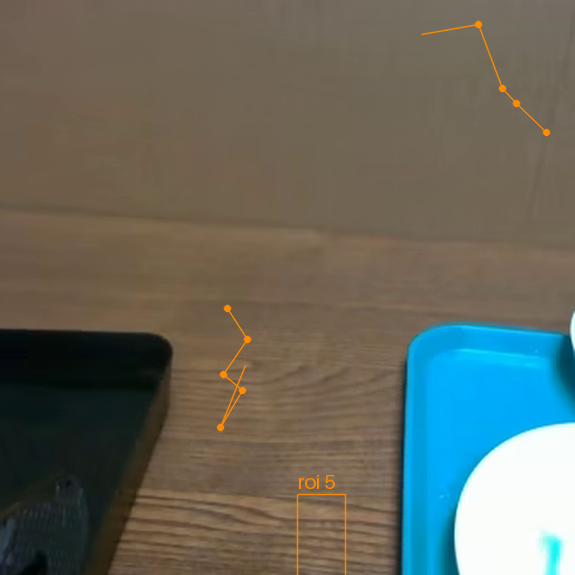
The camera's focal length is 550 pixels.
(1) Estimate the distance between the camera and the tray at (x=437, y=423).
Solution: About 35.4 cm.
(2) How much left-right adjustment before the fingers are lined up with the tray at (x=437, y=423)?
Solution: Right by 5.2 cm.
